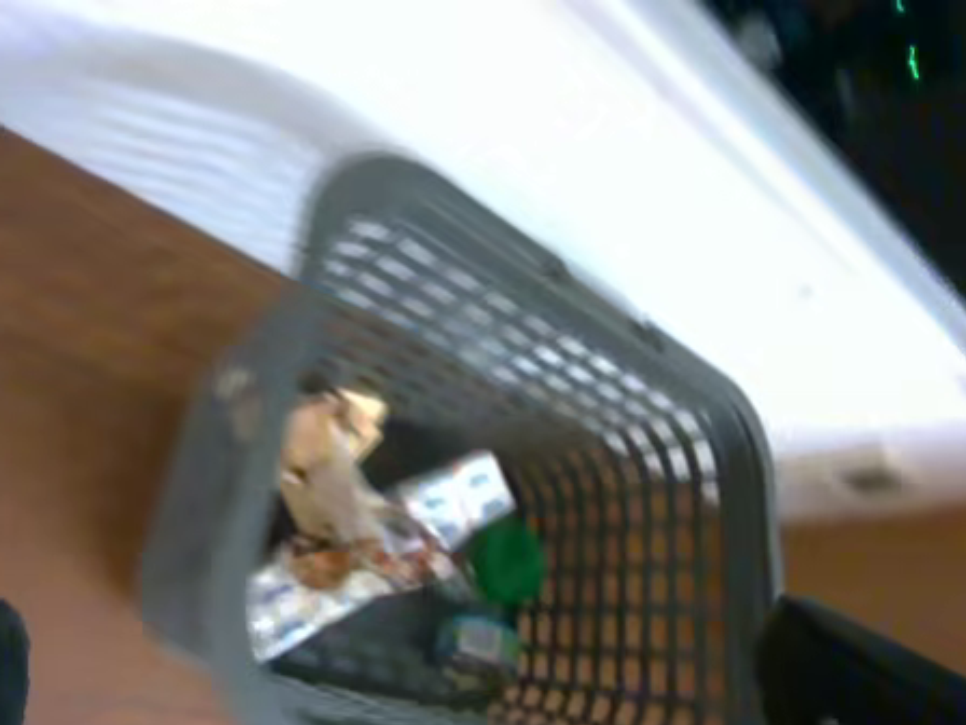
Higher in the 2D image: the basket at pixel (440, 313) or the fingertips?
In the 2D image, the basket at pixel (440, 313) appears higher than the fingertips.
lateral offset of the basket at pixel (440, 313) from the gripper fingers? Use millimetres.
Roughly 14 millimetres right.
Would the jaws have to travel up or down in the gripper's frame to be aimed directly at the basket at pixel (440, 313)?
You'd move down.
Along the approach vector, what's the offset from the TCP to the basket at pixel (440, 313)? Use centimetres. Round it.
The basket at pixel (440, 313): 39 centimetres.
